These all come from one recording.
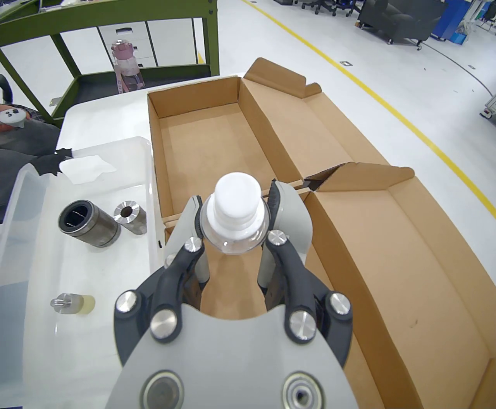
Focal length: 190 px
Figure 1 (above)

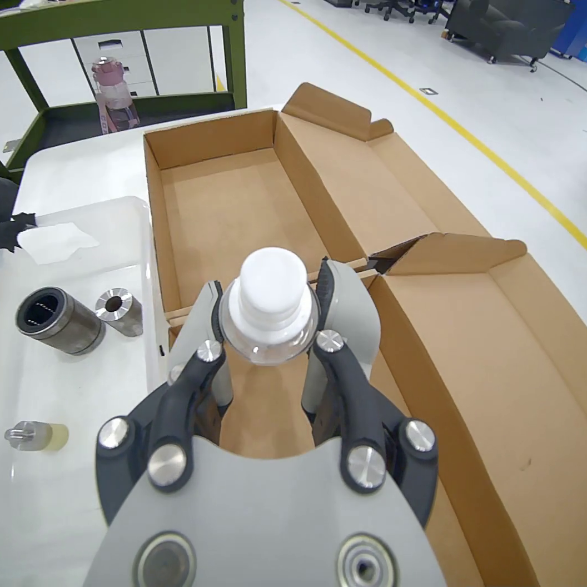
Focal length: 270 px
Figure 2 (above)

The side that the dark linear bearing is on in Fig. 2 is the left.
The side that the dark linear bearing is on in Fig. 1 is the left.
